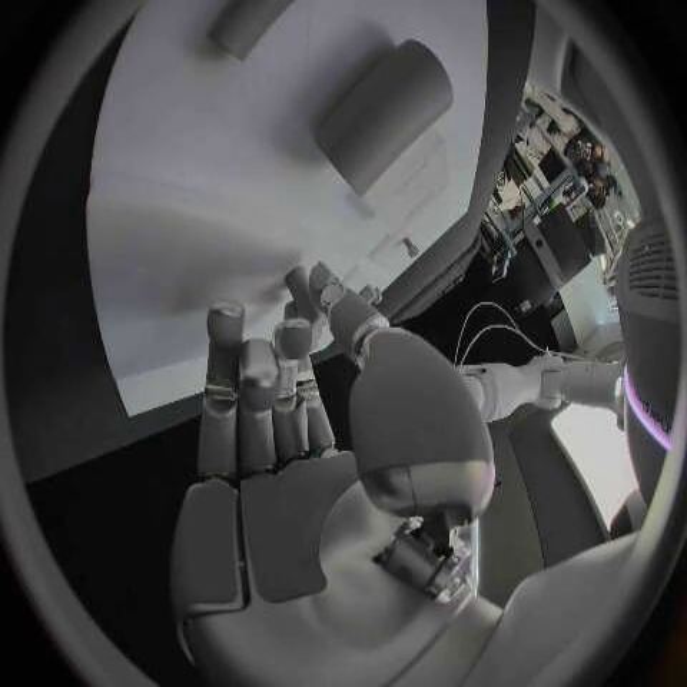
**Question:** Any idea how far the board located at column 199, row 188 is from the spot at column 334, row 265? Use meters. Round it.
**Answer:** I get 0.14 meters.

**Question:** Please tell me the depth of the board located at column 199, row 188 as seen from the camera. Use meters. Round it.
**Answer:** It's 0.06 meters away.

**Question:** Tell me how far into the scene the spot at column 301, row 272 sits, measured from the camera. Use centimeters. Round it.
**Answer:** Estimated at 13 centimeters.

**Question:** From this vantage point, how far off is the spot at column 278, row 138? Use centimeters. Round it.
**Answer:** It's about 7 centimeters away.

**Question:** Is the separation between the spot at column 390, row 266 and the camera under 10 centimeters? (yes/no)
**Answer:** no

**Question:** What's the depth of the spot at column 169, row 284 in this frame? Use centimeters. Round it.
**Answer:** Roughly 7 centimeters from the viewpoint.

